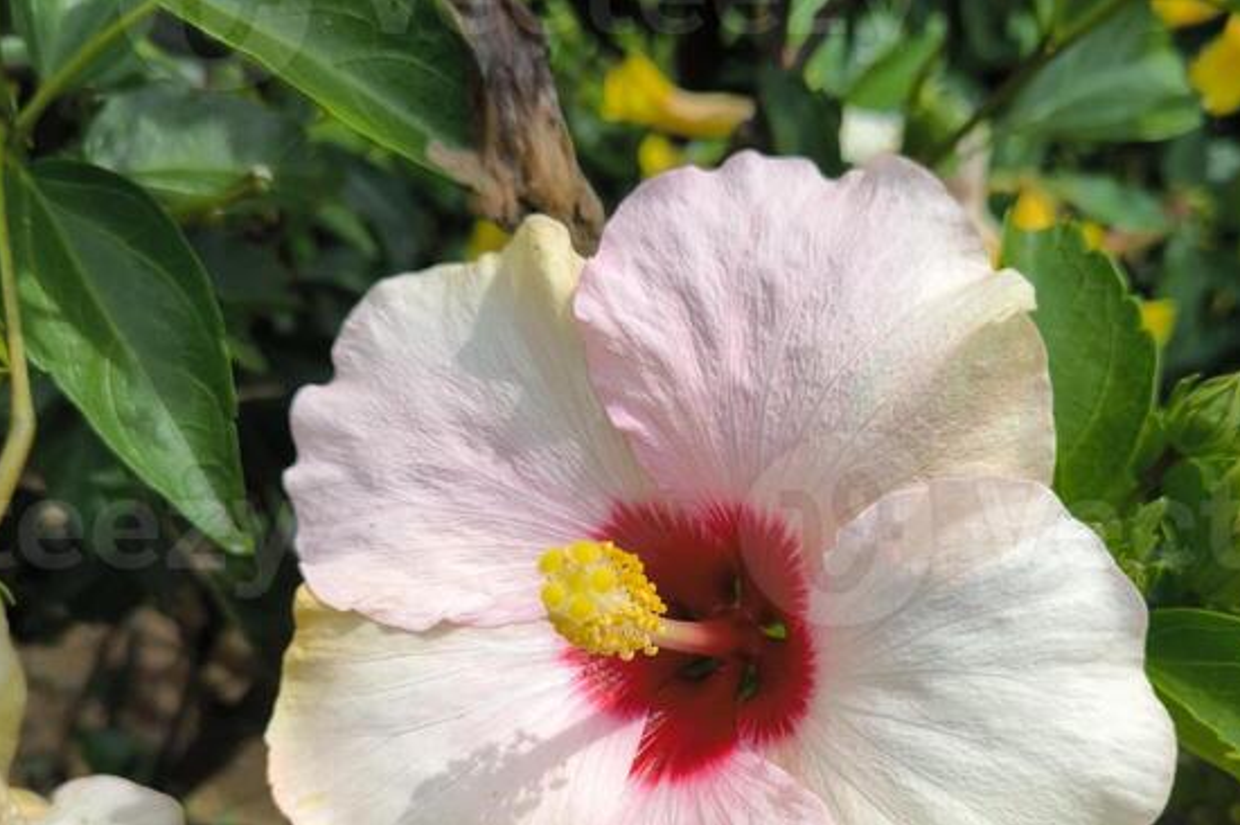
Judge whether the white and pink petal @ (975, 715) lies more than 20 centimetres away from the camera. Yep
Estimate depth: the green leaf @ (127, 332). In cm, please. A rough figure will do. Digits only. 41
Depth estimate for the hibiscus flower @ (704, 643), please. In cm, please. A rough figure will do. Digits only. 41
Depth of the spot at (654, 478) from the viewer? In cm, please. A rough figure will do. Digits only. 40
